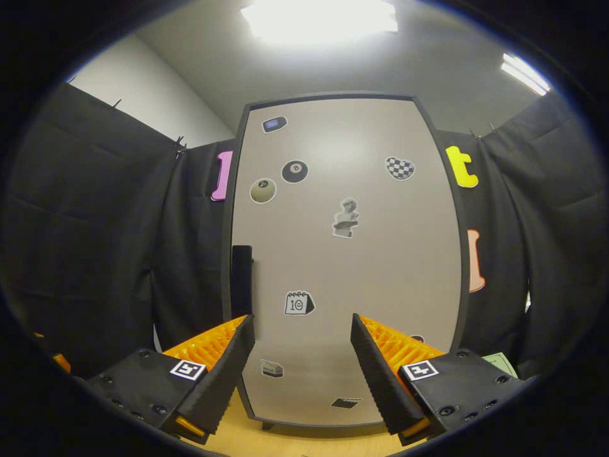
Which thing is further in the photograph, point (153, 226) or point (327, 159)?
point (153, 226)

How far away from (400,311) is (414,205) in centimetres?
17.2

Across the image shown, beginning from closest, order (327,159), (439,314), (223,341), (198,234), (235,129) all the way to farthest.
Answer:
(223,341)
(439,314)
(327,159)
(198,234)
(235,129)

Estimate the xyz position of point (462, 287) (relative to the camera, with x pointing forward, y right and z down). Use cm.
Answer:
(22.0, 23.3, 9.7)

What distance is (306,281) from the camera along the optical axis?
277mm

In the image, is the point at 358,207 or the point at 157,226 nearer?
the point at 358,207

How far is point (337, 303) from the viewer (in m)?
0.261

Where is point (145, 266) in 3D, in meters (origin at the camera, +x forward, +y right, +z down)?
(0.799, -0.829, 0.221)

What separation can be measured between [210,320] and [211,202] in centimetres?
63.3

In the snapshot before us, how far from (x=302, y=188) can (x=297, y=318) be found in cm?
22.2

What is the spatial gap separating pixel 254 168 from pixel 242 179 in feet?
0.096

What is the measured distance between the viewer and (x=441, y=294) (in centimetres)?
22.7

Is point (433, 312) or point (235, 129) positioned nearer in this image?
point (433, 312)

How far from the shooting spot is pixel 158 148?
3.227 feet

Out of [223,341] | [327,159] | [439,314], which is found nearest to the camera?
[223,341]

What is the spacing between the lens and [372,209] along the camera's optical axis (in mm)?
277

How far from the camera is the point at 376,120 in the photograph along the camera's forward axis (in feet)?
1.000

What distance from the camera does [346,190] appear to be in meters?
0.291

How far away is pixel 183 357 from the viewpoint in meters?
0.071

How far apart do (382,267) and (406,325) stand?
0.106m

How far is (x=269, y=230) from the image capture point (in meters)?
0.305

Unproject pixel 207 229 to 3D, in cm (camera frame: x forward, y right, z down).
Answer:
(86.7, -45.3, 0.3)

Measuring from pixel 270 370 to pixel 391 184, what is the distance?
392 mm
